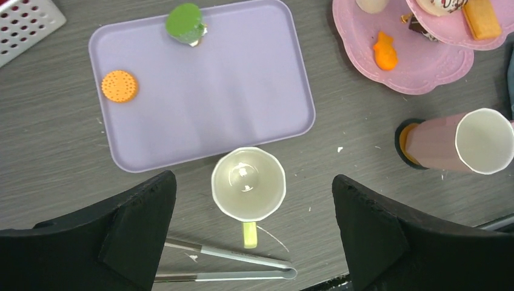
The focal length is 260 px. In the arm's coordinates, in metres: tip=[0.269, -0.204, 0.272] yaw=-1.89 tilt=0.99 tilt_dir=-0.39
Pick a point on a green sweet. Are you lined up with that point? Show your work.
Green sweet: pixel (184, 22)
Spot straight below the gripper: (235, 177)
Error right in the picture: about -0.075 m
Error up in the picture: about 0.213 m
Picture right, in the arm's axes = (cos(yaw), sin(yaw)) = (cos(-1.89), sin(-1.89)) = (-0.314, -0.949)
Picture up, in the arm's axes = (-sin(yaw), cos(yaw)) = (0.949, -0.314)
Move = error right * picture right + error up * picture up = -0.075 * (-0.314, -0.949) + 0.213 * (0.949, -0.314) = (0.226, 0.004) m
Target = tip + move = (0.269, -0.204) + (0.226, 0.004) = (0.495, -0.200) m
Distance to move = sqrt(0.226^2 + 0.004^2) = 0.226 m
Lined up (within 0.02 m)? 0.226 >= 0.02, so no
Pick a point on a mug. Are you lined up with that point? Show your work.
Mug: pixel (248, 183)
Spot straight below the gripper: (235, 177)
Error right in the picture: about 0.020 m
Error up in the picture: about -0.010 m
Picture right, in the arm's axes = (cos(yaw), sin(yaw)) = (cos(-1.89), sin(-1.89)) = (-0.314, -0.949)
Picture up, in the arm's axes = (-sin(yaw), cos(yaw)) = (0.949, -0.314)
Move = error right * picture right + error up * picture up = 0.020 * (-0.314, -0.949) + (-0.010) * (0.949, -0.314) = (-0.016, -0.016) m
Target = tip + move = (0.269, -0.204) + (-0.016, -0.016) = (0.253, -0.220) m
Distance to move = sqrt((-0.016)^2 + (-0.016)^2) = 0.023 m
Lined up (within 0.02 m)? 0.023 >= 0.02, so no
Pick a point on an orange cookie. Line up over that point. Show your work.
Orange cookie: pixel (119, 85)
Spot straight below the gripper: (235, 177)
Error right in the picture: about -0.169 m
Error up in the picture: about 0.131 m
Picture right, in the arm's axes = (cos(yaw), sin(yaw)) = (cos(-1.89), sin(-1.89)) = (-0.314, -0.949)
Picture up, in the arm's axes = (-sin(yaw), cos(yaw)) = (0.949, -0.314)
Move = error right * picture right + error up * picture up = -0.169 * (-0.314, -0.949) + 0.131 * (0.949, -0.314) = (0.177, 0.119) m
Target = tip + move = (0.269, -0.204) + (0.177, 0.119) = (0.446, -0.085) m
Distance to move = sqrt(0.177^2 + 0.119^2) = 0.213 m
Lined up before the move (within 0.02 m)? 0.213 >= 0.02, so no
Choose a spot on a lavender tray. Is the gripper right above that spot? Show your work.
Lavender tray: pixel (242, 91)
Spot straight below the gripper: (235, 177)
Error right in the picture: about 0.010 m
Error up in the picture: about 0.132 m
Picture right, in the arm's axes = (cos(yaw), sin(yaw)) = (cos(-1.89), sin(-1.89)) = (-0.314, -0.949)
Picture up, in the arm's axes = (-sin(yaw), cos(yaw)) = (0.949, -0.314)
Move = error right * picture right + error up * picture up = 0.010 * (-0.314, -0.949) + 0.132 * (0.949, -0.314) = (0.122, -0.051) m
Target = tip + move = (0.269, -0.204) + (0.122, -0.051) = (0.391, -0.255) m
Distance to move = sqrt(0.122^2 + (-0.051)^2) = 0.132 m
Lined up (within 0.02 m)? 0.132 >= 0.02, so no
